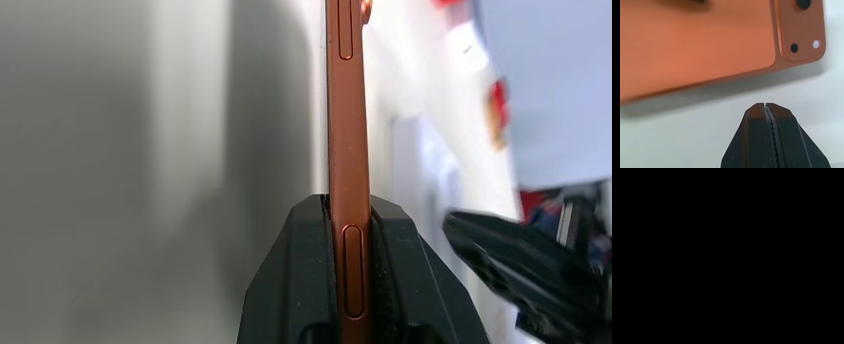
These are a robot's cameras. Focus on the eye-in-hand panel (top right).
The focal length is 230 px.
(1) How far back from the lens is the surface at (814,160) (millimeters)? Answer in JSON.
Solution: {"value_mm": 62}
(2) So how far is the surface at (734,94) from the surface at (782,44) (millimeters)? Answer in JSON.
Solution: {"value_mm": 49}
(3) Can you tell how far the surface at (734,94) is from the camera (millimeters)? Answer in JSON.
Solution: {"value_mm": 157}
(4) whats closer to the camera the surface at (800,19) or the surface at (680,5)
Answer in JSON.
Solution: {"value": "surface at (680,5)"}
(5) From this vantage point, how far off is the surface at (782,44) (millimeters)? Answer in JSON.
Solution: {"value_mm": 157}
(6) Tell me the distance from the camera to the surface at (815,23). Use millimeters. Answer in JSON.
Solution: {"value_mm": 166}
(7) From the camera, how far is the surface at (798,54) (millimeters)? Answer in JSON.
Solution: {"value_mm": 161}
